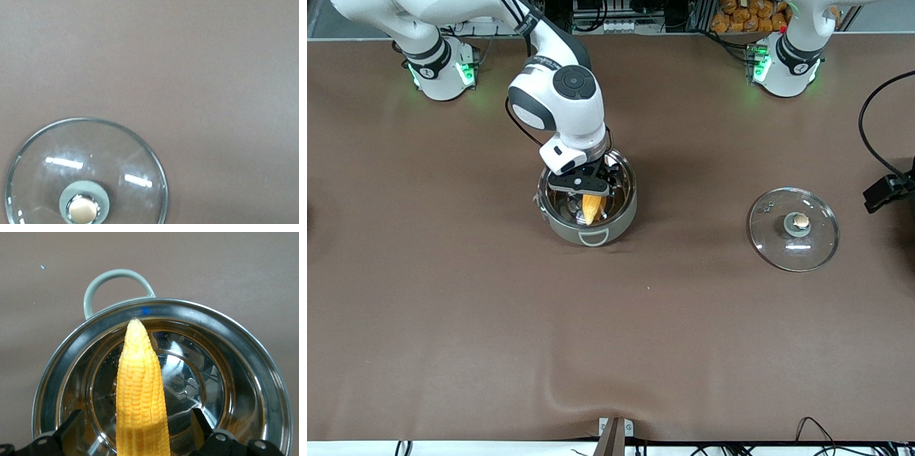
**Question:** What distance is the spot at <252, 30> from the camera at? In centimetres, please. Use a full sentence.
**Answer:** From the lens, the spot at <252, 30> is about 56.2 centimeters away.

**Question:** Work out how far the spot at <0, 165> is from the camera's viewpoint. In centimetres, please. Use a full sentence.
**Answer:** From the lens, the spot at <0, 165> is about 53.8 centimeters away.

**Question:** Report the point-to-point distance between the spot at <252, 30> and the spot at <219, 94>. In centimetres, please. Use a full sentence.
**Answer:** Between the spot at <252, 30> and the spot at <219, 94>, the distance is 9.9 centimeters.

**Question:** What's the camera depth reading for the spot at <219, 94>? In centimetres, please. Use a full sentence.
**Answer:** From the lens, the spot at <219, 94> is about 56.3 centimeters away.

